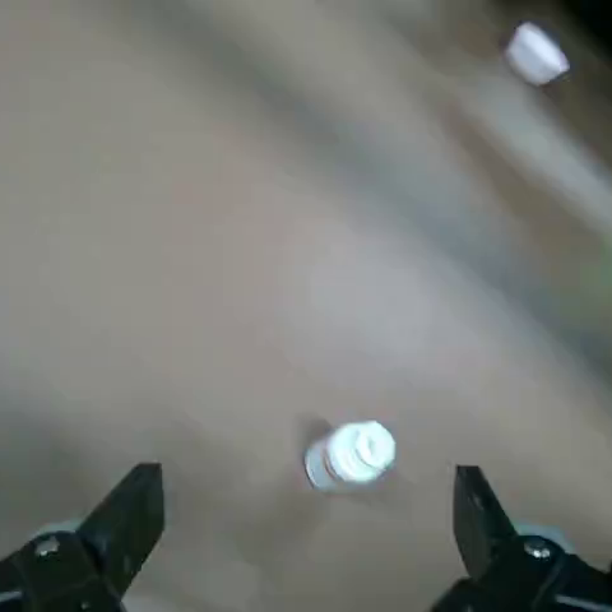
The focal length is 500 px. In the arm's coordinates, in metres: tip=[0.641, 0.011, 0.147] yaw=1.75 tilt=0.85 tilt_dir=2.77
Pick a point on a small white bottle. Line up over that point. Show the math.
Small white bottle: pixel (356, 453)
Going straight down, the gripper lands at: (188, 534)
Offset right in the image ~ 0.076 m
Offset up in the image ~ 0.042 m
Image right, in the arm's axes = (cos(yaw), sin(yaw)) = (cos(1.75), sin(1.75)) = (-0.178, 0.984)
Image up, in the arm's axes = (-sin(yaw), cos(yaw)) = (-0.984, -0.178)
Move = offset right * image right + offset up * image up = 0.076 * (-0.178, 0.984) + 0.042 * (-0.984, -0.178) = (-0.055, 0.067) m
New position = tip + move = (0.641, 0.011) + (-0.055, 0.067) = (0.586, 0.078) m
Distance to move = sqrt((-0.055)**2 + 0.067**2) = 0.087 m
Already lined up (within 0.02 m)? 0.087 >= 0.02, so no
